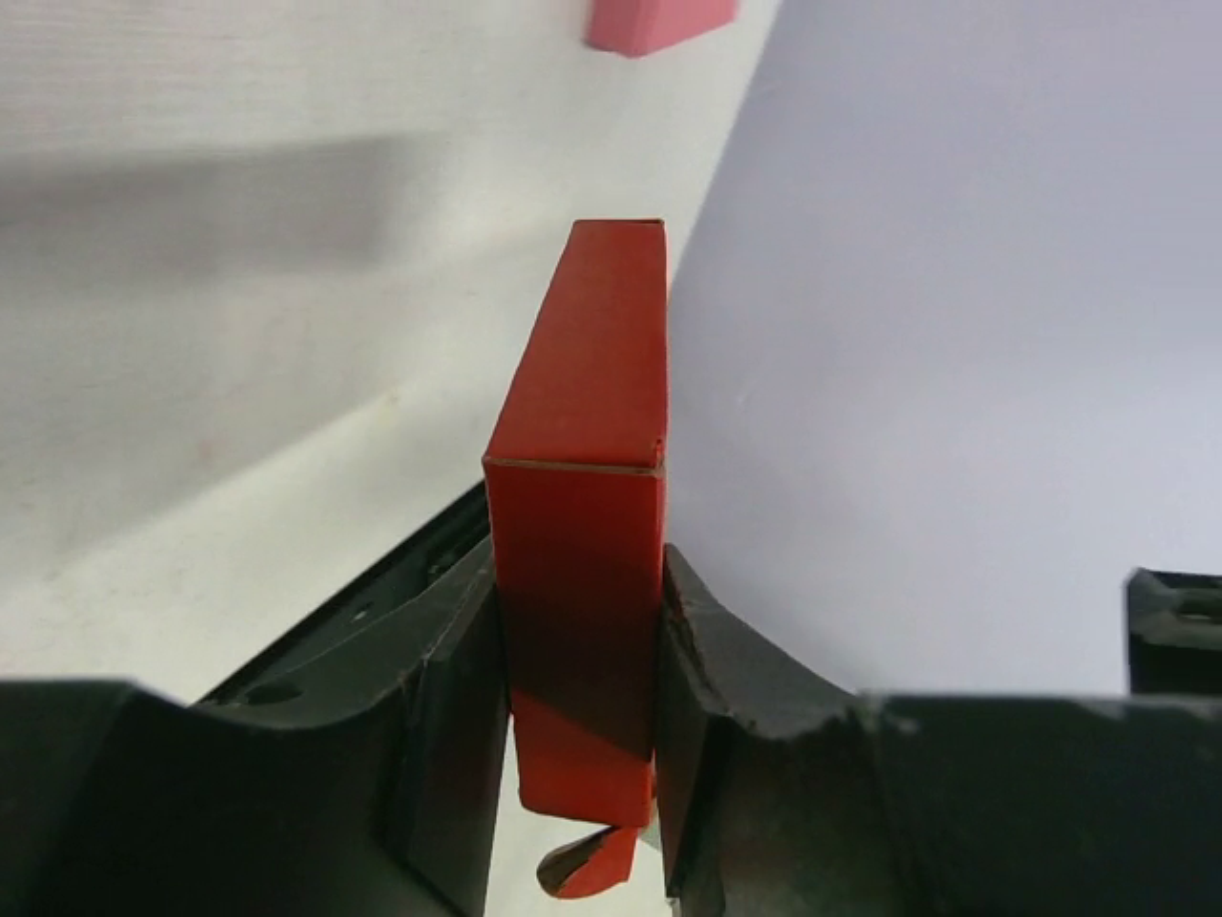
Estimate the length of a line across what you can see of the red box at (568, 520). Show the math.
Actual span ≈ 2.4 cm
Opposite edges: (491, 518), (663, 524)
Span in pixels = √((663 - 491)² + (524 - 518)²) = 172 px
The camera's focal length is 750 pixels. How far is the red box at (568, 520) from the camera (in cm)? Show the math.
Distance = focal length · actual span / span in pixels = 750 · 2.4 / 172 = 10.5 cm
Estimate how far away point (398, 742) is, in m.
0.07
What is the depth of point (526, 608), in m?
0.12
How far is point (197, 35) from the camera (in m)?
0.16
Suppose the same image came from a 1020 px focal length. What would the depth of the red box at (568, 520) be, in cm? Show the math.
Distance = focal length · actual span / span in pixels = 1020 · 2.4 / 172 = 14.2 cm
